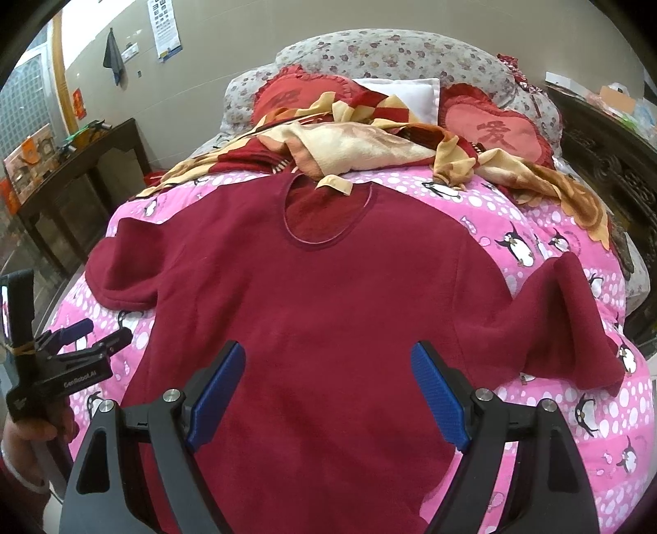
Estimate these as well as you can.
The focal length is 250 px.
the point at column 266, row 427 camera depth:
170 millimetres
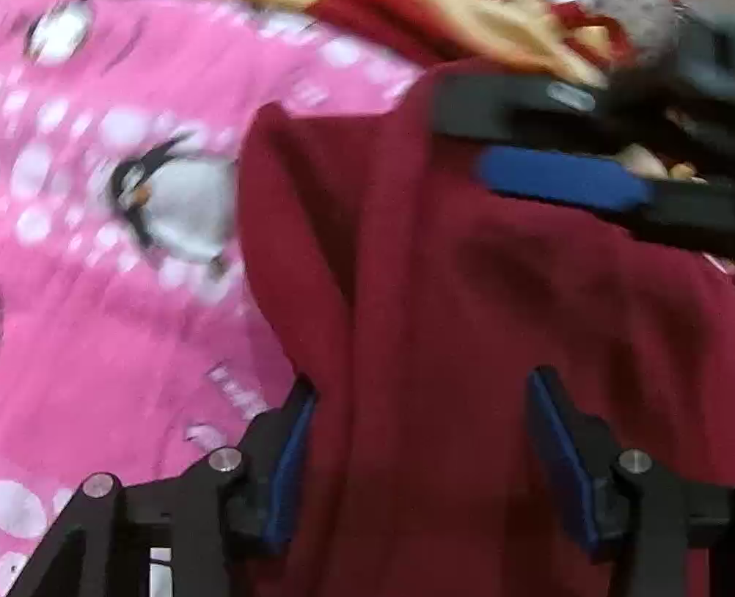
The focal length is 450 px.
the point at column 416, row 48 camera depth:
232 millimetres
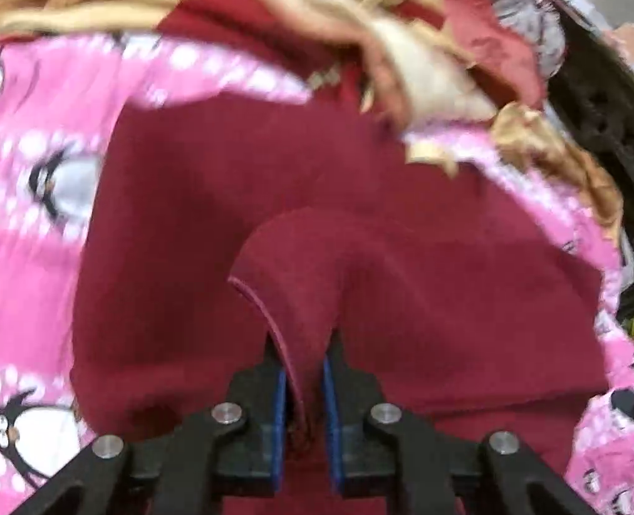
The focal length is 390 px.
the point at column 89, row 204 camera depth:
187 millimetres
